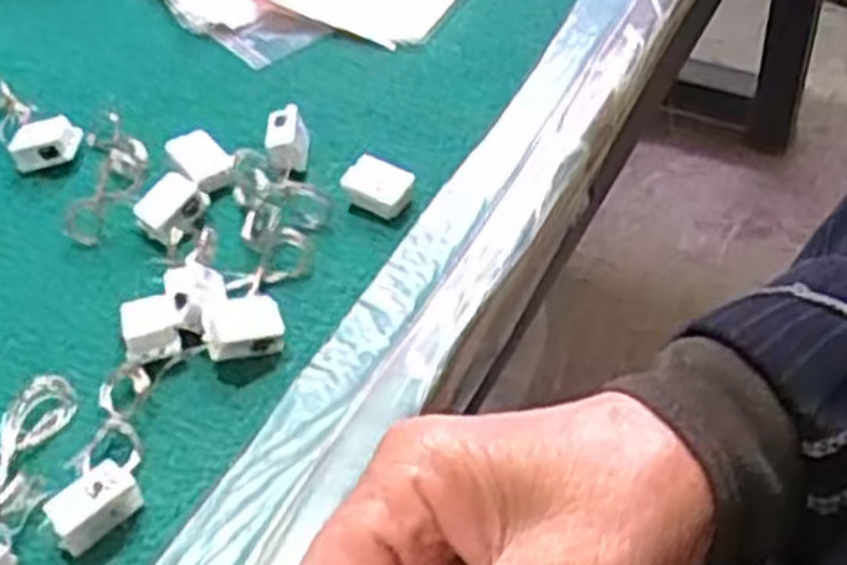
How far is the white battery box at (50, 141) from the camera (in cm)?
47.7
